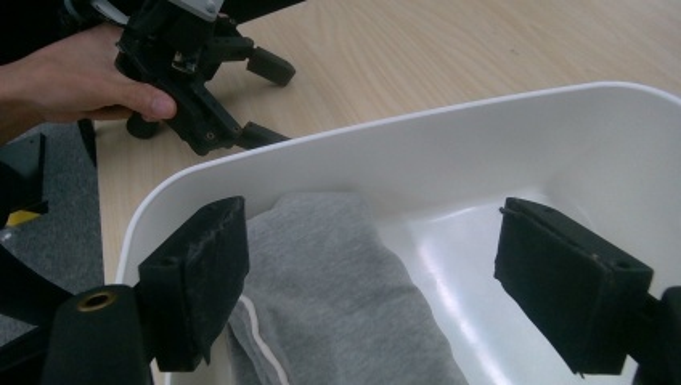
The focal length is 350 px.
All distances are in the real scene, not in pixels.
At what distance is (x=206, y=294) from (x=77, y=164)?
140.1cm

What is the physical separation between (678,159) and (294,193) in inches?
8.23

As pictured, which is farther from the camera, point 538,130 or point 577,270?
point 538,130

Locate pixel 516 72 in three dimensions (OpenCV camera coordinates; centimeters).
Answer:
(15.9, -10.8, 31.1)

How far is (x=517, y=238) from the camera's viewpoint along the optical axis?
0.286 ft

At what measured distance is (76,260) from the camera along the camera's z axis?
1.000m

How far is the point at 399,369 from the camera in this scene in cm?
18.9

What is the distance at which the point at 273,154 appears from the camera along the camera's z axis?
0.182 meters

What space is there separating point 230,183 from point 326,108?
0.153 meters

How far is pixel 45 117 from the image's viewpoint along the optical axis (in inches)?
9.77

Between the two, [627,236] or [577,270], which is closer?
[577,270]

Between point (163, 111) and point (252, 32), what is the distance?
0.190 metres

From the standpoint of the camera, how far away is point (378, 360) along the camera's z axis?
0.192 meters

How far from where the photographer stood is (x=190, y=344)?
0.217 ft

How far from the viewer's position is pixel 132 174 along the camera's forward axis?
0.993ft

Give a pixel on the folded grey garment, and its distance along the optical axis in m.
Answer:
[338, 295], 0.202 m

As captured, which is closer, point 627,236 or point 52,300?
point 627,236

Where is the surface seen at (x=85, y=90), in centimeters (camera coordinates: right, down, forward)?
(-16.9, -6.9, 23.0)
